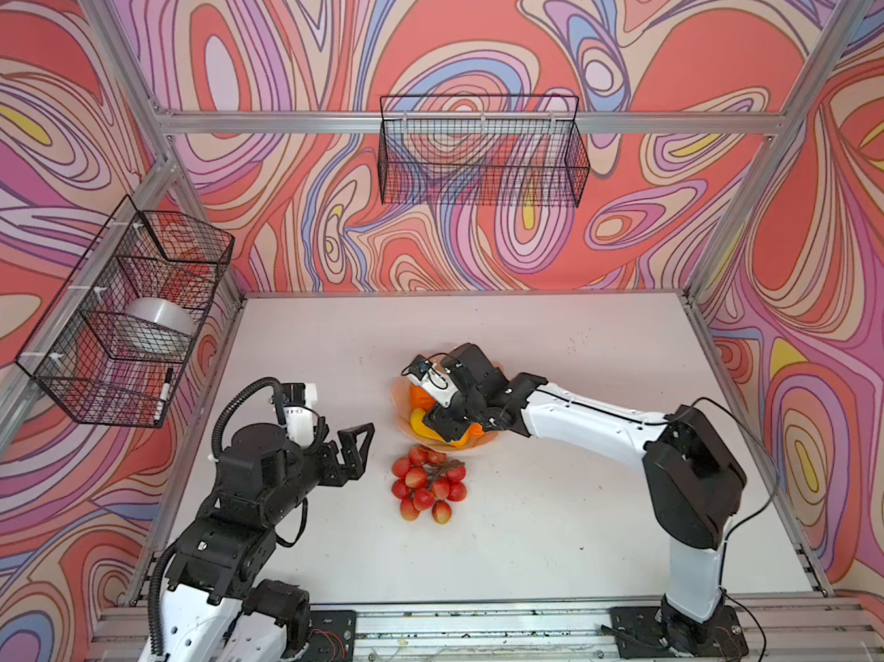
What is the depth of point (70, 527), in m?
0.714
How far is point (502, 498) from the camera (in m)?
0.897
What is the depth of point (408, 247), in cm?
117.4
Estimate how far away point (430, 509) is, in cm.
85.2
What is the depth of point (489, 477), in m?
0.928
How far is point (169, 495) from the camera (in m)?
0.942
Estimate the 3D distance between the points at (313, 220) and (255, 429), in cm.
69.7
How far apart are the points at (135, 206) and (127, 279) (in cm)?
13.2
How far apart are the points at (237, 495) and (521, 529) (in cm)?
55.3
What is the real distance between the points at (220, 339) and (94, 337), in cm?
48.1
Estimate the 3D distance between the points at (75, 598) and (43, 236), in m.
0.532
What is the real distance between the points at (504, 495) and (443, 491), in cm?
12.7
